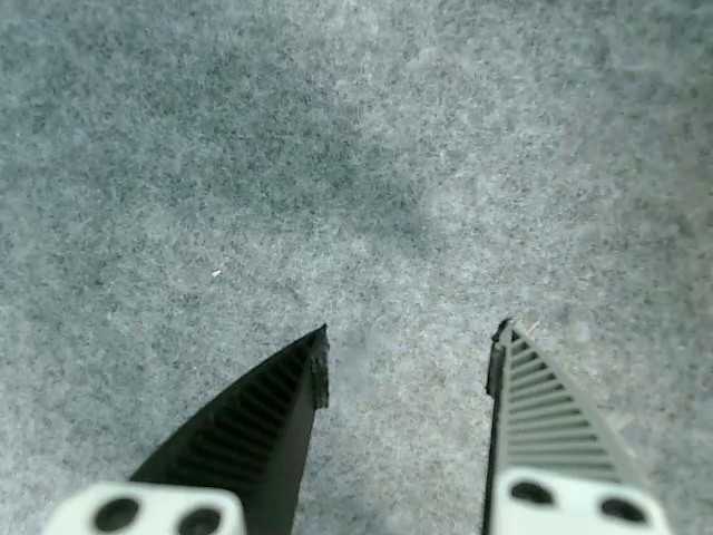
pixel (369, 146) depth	15 centimeters
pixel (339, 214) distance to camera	15 centimeters
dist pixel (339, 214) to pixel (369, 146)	2 centimeters
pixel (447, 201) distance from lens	15 centimeters
